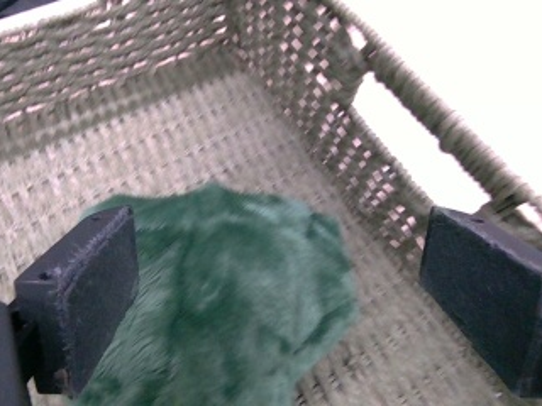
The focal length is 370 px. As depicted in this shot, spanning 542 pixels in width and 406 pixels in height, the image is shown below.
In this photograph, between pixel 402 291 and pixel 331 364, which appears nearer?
pixel 331 364

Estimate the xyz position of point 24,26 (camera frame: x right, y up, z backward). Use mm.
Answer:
(-156, 112, -222)

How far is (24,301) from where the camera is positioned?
62mm

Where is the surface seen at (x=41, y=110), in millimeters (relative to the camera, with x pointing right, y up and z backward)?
(-177, 71, -270)

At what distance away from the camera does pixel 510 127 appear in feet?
0.98

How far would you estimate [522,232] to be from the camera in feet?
0.47

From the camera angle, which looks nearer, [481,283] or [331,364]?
[481,283]

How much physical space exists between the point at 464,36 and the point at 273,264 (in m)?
0.31

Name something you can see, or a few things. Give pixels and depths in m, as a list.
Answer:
- basket wall (336, 132): 0.233 m
- cloth (244, 296): 0.143 m

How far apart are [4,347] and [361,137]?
0.636 ft

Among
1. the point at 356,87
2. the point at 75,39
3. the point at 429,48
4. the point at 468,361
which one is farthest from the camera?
the point at 429,48

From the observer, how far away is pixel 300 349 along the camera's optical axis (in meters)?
0.16

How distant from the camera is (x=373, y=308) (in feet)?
0.74

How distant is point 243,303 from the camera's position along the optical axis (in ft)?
0.47

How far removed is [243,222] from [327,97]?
0.340 feet

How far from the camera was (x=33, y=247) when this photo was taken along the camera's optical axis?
0.23 meters

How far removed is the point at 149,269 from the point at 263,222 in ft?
0.18

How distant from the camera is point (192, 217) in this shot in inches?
6.62
